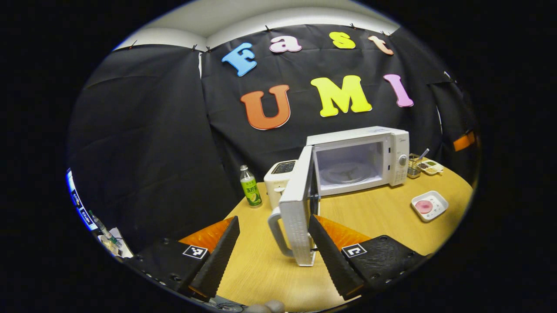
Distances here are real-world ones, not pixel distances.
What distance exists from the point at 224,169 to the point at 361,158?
81.4cm

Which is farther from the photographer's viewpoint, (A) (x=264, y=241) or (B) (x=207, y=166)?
(B) (x=207, y=166)

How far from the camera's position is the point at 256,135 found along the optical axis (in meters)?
0.803

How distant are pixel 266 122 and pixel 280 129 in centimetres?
9.8

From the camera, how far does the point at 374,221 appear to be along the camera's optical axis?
288mm

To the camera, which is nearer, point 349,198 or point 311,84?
point 349,198

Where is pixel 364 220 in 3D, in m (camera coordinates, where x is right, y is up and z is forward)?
(0.255, -0.207, 0.309)

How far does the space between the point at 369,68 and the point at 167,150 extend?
4.376 feet

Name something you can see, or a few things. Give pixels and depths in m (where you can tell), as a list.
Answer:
- white square plate (428, 205)
- white microwave (394, 152): 0.357 m
- white toaster (278, 174): 0.468 m
- green-labelled bottle (251, 187): 0.516 m

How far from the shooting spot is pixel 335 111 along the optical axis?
2.371 ft

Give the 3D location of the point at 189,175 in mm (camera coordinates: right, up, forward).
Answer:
(-483, -110, 650)

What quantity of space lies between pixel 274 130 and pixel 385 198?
0.679 m

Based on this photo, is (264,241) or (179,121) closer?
(264,241)

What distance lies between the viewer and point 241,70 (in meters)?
0.719

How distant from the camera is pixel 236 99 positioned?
766 millimetres

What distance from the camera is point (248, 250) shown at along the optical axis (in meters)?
0.302

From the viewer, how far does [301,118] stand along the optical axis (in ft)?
2.505

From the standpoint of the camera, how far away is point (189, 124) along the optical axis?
2.148 feet
